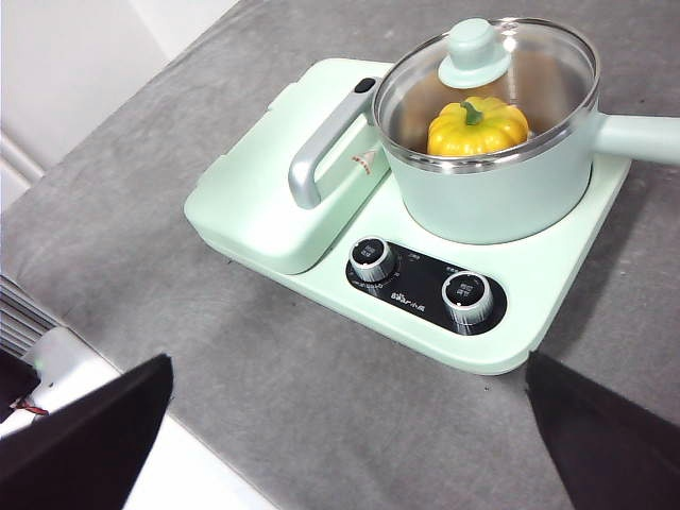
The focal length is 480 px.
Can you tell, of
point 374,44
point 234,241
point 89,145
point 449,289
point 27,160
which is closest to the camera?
point 449,289

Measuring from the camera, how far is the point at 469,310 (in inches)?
12.80

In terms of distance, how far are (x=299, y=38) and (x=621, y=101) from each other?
1.687 ft

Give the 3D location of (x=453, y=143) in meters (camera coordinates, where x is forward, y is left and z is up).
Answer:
(0.366, -0.080, 0.084)

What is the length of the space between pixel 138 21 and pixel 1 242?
97.6 cm

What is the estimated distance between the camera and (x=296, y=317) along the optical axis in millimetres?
457

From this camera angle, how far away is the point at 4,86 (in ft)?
4.025

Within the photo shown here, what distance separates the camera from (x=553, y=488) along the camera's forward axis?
310mm

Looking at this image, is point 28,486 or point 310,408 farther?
point 310,408

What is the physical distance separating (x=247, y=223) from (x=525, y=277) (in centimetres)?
23.7

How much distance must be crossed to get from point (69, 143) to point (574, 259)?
57.56 inches

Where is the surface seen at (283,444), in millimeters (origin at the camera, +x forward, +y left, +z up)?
(387, 53, -154)

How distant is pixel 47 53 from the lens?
1274mm

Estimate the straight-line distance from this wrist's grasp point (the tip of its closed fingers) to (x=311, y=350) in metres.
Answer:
0.314

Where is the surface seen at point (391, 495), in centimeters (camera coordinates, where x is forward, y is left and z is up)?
(33.8, -3.0, -17.0)

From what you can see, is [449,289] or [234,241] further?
[234,241]

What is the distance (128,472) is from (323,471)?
28.7 centimetres

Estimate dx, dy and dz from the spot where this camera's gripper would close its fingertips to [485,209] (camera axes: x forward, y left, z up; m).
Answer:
(0.215, -0.095, 0.061)

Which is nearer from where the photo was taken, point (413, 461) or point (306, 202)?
point (413, 461)

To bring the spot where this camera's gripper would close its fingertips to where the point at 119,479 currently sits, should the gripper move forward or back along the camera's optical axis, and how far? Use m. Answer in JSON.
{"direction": "back", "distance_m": 0.023}

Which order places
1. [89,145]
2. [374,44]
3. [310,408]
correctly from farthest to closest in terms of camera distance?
[89,145]
[374,44]
[310,408]

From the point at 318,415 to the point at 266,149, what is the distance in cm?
26.1

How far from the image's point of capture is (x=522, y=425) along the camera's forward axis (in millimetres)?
337

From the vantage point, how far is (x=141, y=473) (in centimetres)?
41.4

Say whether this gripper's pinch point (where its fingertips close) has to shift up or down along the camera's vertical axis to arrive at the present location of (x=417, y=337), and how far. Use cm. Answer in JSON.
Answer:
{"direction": "down", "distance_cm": 3.1}

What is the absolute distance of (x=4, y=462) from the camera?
7.5 centimetres

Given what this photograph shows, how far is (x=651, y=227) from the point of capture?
1.290ft
